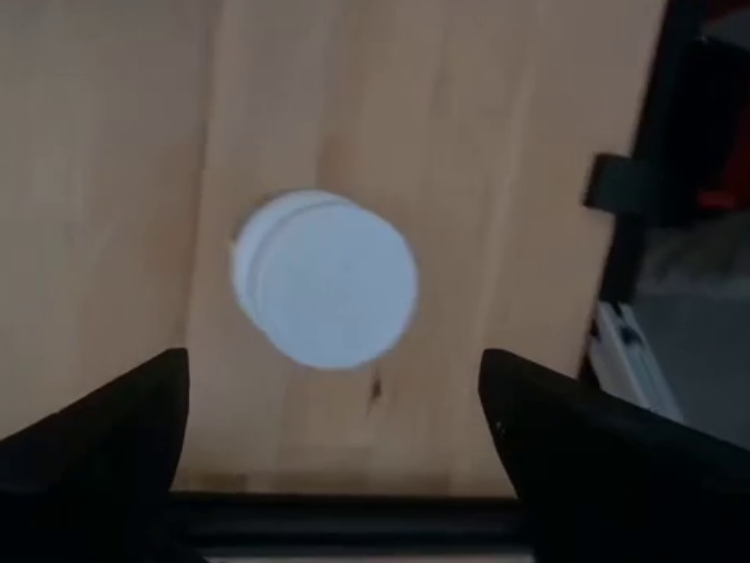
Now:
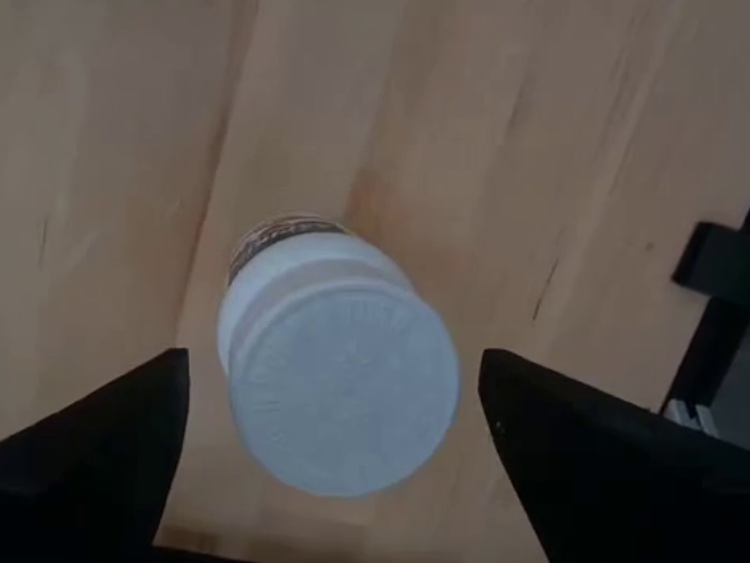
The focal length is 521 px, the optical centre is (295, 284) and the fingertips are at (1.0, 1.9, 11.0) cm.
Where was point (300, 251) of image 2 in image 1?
[286, 203]
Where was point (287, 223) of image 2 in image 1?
[272, 193]
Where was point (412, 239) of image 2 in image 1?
[372, 195]
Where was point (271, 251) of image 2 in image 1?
[264, 209]
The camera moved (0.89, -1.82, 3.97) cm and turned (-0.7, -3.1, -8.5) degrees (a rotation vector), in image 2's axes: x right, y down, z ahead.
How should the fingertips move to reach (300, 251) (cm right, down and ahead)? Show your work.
Match in image 1: (286, 203)
Lens distortion: small
Corrected for the turn = (286, 203) rotated by (0.7, 3.1, 8.5) degrees = (327, 198)
Shift in y = 198 - 251 = -53 px
Pixels from centre = 198 - 284 = -86 px
Depth = (focal length * move down - pixels from centre * move ahead) / shift = (521 * (-1.82) - (-86) * 3.97) / (-53) = (-948.22 - (-341.42)) / (-53) = -606.8 / (-53) = 11.4 cm
Right of the camera = (x - centre x) * depth / focal length = (300 - 295) * 11.4 / 521 = 0.1 cm
Down from the camera = (y - centre y) * depth / focal length = (251 - 284) * 11.4 / 521 = -0.7 cm
From the fingertips = (right, down, depth) - fingertips = (0.1, -0.7, 11.4) - (1.0, 1.9, 11.0) = (-0.9, -2.6, 0.4) cm
Between the fingers? no
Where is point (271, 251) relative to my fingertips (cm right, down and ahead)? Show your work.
Match in image 1: (264, 209)
Lens distortion: small
Corrected for the turn = (264, 209) rotated by (0.7, 3.1, 8.5) degrees = (304, 201)
Shift in y = 201 - 251 = -50 px
Pixels from centre = 201 - 284 = -83 px
Depth = (focal length * move down - pixels from centre * move ahead) / shift = (521 * (-1.82) - (-83) * 3.97) / (-50) = (-948.22 - (-329.51)) / (-50) = -618.71 / (-50) = 12.4 cm
Right of the camera = (x - centre x) * depth / focal length = (271 - 295) * 12.4 / 521 = -0.6 cm
Down from the camera = (y - centre y) * depth / focal length = (251 - 284) * 12.4 / 521 = -0.8 cm
From the fingertips = (right, down, depth) - fingertips = (-0.6, -0.8, 12.4) - (1.0, 1.9, 11.0) = (-1.6, -2.7, 1.4) cm
Between the fingers? no
